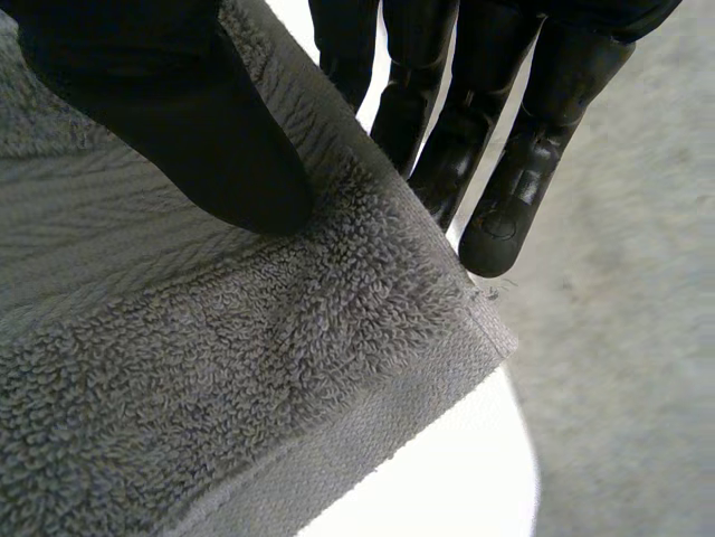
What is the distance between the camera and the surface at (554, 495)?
59.6cm.

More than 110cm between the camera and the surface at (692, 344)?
No.

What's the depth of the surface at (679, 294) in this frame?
49.4cm.

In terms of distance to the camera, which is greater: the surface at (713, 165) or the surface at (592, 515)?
The surface at (592, 515).

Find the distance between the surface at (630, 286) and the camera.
51.6cm.

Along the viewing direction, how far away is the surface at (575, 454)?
57.5cm.

